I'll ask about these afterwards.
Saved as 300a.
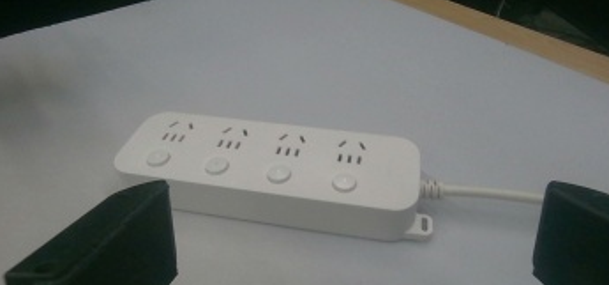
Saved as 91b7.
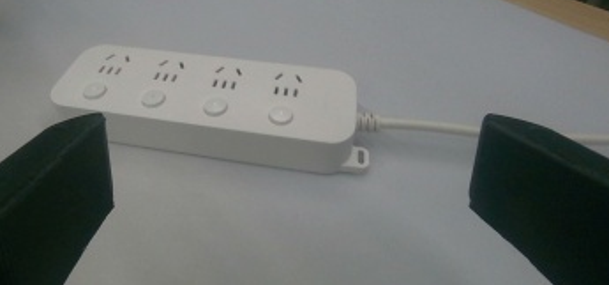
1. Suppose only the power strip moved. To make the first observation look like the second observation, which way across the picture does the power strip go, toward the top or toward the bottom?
toward the top
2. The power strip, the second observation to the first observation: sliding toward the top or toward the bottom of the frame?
toward the bottom
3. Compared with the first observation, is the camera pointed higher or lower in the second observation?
lower
